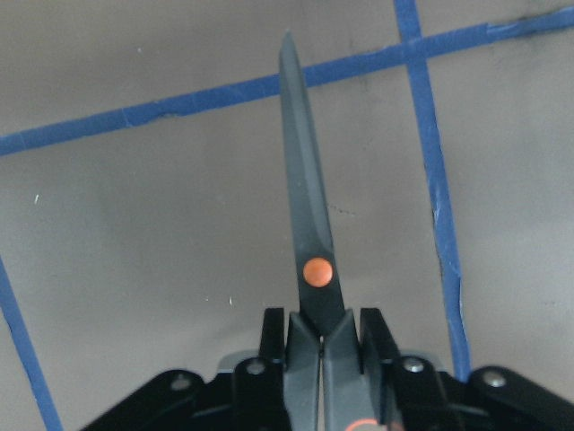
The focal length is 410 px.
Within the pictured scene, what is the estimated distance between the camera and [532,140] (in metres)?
0.22

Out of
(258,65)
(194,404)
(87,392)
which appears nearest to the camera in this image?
(194,404)

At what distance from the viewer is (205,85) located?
0.699 feet

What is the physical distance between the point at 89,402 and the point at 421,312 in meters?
0.20

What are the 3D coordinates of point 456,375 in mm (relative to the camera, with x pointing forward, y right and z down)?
(241, 96, 94)

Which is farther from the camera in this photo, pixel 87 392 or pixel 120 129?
pixel 87 392

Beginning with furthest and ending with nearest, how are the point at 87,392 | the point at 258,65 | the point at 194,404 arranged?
the point at 87,392 → the point at 258,65 → the point at 194,404

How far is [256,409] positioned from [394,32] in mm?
188

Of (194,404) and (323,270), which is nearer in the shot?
(194,404)

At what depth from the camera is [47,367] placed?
0.788ft

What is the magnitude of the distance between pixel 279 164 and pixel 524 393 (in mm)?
152

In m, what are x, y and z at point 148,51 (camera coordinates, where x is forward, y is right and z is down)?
(0.210, -0.072, -0.083)

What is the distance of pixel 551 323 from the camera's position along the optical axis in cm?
23.5

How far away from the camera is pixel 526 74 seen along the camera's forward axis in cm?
21.2

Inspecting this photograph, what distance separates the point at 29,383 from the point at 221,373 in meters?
0.18

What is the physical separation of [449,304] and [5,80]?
0.27 m

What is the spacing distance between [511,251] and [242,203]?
0.15m

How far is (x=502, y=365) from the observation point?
0.787 ft

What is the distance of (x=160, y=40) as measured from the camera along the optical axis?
0.687ft

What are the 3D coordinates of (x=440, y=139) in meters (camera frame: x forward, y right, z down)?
(0.218, 0.079, -0.039)

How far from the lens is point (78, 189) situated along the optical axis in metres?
0.22

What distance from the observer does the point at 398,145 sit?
0.22 metres
